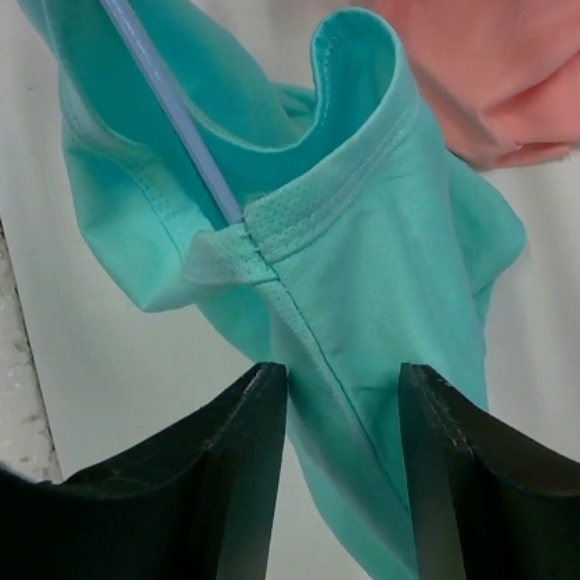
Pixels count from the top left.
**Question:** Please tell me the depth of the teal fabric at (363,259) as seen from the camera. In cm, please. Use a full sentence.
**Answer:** Judging by eye, the teal fabric is 14.2 cm from the camera.

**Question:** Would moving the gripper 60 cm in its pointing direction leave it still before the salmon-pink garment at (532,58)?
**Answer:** no

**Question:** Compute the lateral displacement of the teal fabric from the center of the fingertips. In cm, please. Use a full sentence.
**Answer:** I need to move sideways to line up with the teal fabric, and the move is 0.6 cm to the right.

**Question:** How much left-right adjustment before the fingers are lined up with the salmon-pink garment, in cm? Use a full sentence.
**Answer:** The left-right offset of the salmon-pink garment with respect to the end effector is 15.0 cm to the right.

